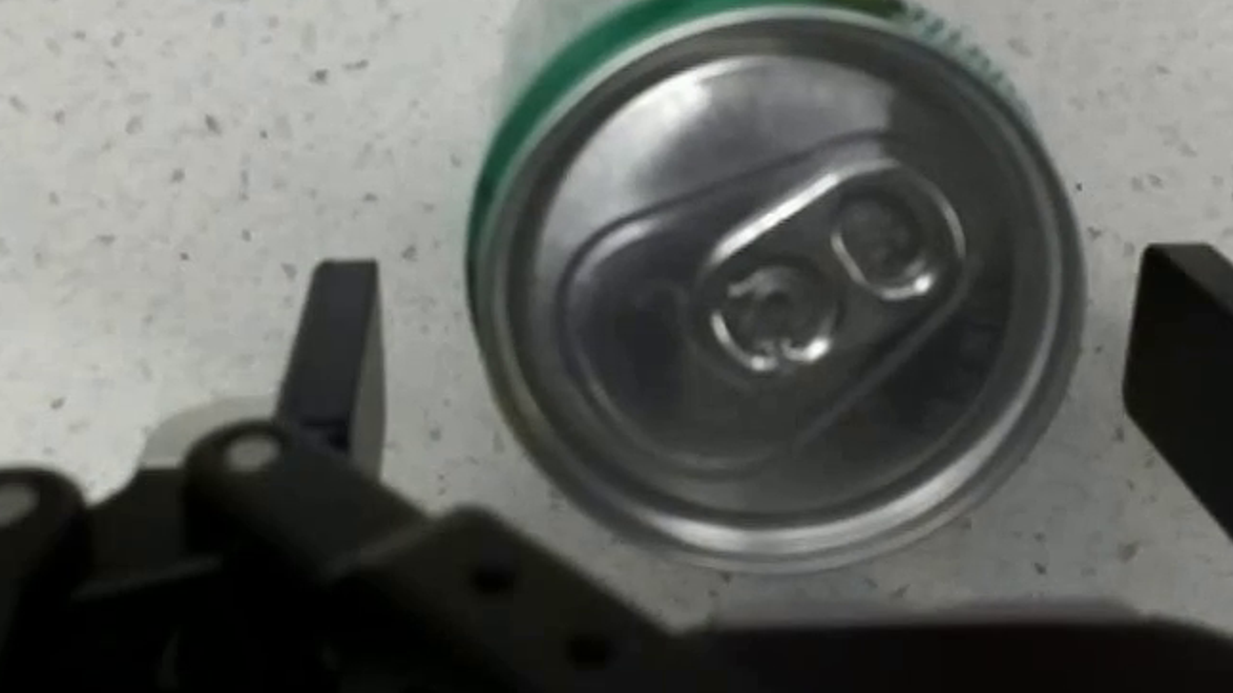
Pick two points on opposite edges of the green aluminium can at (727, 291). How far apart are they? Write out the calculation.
Actual span ≈ 5.6 cm
Edge pixels: (582, 502), (921, 10)
Span in the image = √((921 − 582)² + (502 − 10)²) = 597 px
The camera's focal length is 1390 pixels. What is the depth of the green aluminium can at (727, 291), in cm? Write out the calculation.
Depth = focal length × actual span / span in the image = 1390 × 5.6 / 597 = 13.0 cm
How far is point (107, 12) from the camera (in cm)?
22.6
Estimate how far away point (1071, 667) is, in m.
0.090
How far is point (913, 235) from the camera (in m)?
0.122
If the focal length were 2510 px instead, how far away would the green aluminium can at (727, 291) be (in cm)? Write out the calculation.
Depth = focal length × actual span / span in the image = 2510 × 5.6 / 597 = 23.5 cm
